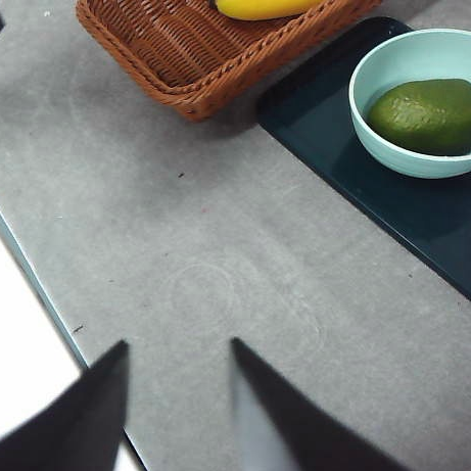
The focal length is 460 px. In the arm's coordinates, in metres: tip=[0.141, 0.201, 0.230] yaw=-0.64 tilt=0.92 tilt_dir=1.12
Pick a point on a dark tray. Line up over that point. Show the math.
Dark tray: pixel (441, 219)
Going straight down, the gripper lands at: (251, 448)
Offset right in the picture ~ 0.150 m
Offset up in the picture ~ 0.150 m
Picture right, in the arm's axes = (cos(yaw), sin(yaw)) = (cos(-0.64), sin(-0.64)) = (0.802, -0.597)
Picture up, in the arm's axes = (-sin(yaw), cos(yaw)) = (0.597, 0.802)
Move = offset right * picture right + offset up * picture up = 0.150 * (0.802, -0.597) + 0.150 * (0.597, 0.802) = (0.210, 0.031) m
New position = tip + move = (0.141, 0.201) + (0.210, 0.031) = (0.351, 0.232) m
Distance to move = sqrt(0.210**2 + 0.031**2) = 0.212 m
Lined up before moving (within 0.02 m)? 0.212 >= 0.02, so no
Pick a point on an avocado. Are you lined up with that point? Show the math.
Avocado: pixel (441, 116)
Going straight down, the gripper lands at: (251, 448)
Offset right in the picture ~ 0.152 m
Offset up in the picture ~ 0.203 m
Picture right, in the arm's axes = (cos(yaw), sin(yaw)) = (cos(-0.64), sin(-0.64)) = (0.802, -0.597)
Picture up, in the arm's axes = (-sin(yaw), cos(yaw)) = (0.597, 0.802)
Move = offset right * picture right + offset up * picture up = 0.152 * (0.802, -0.597) + 0.203 * (0.597, 0.802) = (0.243, 0.072) m
New position = tip + move = (0.141, 0.201) + (0.243, 0.072) = (0.384, 0.273) m
Distance to move = sqrt(0.243**2 + 0.072**2) = 0.253 m
Lined up (within 0.02 m)? 0.253 >= 0.02, so no
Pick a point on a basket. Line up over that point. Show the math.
Basket: pixel (192, 56)
Going straight down, the gripper lands at: (251, 448)
Offset right in the picture ~ -0.029 m
Offset up in the picture ~ 0.354 m
Picture right, in the arm's axes = (cos(yaw), sin(yaw)) = (cos(-0.64), sin(-0.64)) = (0.802, -0.597)
Picture up, in the arm's axes = (-sin(yaw), cos(yaw)) = (0.597, 0.802)
Move = offset right * picture right + offset up * picture up = -0.029 * (0.802, -0.597) + 0.354 * (0.597, 0.802) = (0.188, 0.301) m
New position = tip + move = (0.141, 0.201) + (0.188, 0.301) = (0.329, 0.502) m
Distance to move = sqrt(0.188**2 + 0.301**2) = 0.355 m
Lined up before moving (within 0.02 m)? 0.355 >= 0.02, so no
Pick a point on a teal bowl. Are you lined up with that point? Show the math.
Teal bowl: pixel (428, 53)
Going straight down, the gripper lands at: (251, 448)
Offset right in the picture ~ 0.160 m
Offset up in the picture ~ 0.270 m
Picture right, in the arm's axes = (cos(yaw), sin(yaw)) = (cos(-0.64), sin(-0.64)) = (0.802, -0.597)
Picture up, in the arm's axes = (-sin(yaw), cos(yaw)) = (0.597, 0.802)
Move = offset right * picture right + offset up * picture up = 0.160 * (0.802, -0.597) + 0.270 * (0.597, 0.802) = (0.290, 0.121) m
New position = tip + move = (0.141, 0.201) + (0.290, 0.121) = (0.431, 0.322) m
Distance to move = sqrt(0.290**2 + 0.121**2) = 0.314 m
Lined up (within 0.02 m)? 0.314 >= 0.02, so no
